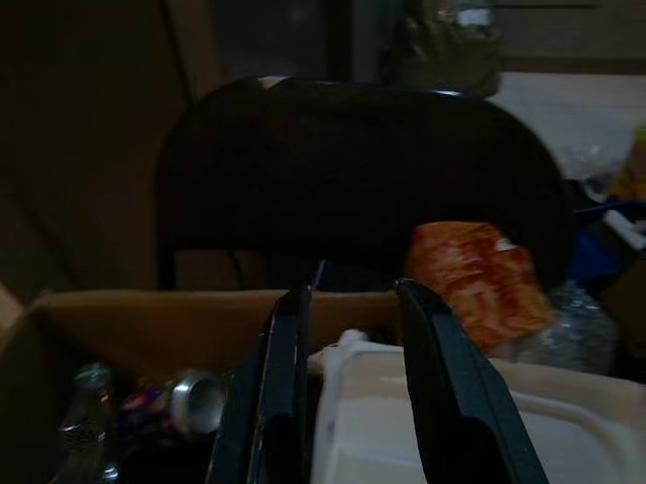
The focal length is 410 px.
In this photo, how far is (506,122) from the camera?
33.0cm

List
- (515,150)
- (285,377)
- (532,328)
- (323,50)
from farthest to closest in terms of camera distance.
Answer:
(323,50), (515,150), (532,328), (285,377)

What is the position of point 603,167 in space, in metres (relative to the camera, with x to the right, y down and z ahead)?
(0.908, -0.223, 1.331)

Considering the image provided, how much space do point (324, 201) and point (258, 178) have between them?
6.7 centimetres

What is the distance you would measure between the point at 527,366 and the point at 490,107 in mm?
205

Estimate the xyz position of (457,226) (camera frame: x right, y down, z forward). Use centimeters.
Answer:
(10.3, -0.8, 31.5)

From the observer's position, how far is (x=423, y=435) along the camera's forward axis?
8.2cm

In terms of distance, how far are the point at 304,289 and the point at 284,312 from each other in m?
0.014

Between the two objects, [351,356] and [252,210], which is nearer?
[351,356]

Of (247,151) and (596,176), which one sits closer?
(247,151)

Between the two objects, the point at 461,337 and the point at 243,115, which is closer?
the point at 461,337

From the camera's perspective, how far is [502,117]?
1.089 ft

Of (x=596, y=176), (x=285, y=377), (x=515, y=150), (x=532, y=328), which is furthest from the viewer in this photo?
(x=596, y=176)

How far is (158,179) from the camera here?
42.2cm

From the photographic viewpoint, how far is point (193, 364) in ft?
1.303

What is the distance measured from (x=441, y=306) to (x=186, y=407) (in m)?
0.305

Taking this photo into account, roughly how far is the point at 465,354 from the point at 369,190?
0.297 m

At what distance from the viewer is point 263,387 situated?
70 millimetres

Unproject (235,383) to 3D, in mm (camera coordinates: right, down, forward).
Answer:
(-16, 27, 75)

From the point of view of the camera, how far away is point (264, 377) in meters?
0.072

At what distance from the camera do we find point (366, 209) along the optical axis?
372 mm

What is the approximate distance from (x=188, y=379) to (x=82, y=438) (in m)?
0.091

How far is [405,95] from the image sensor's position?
345 millimetres
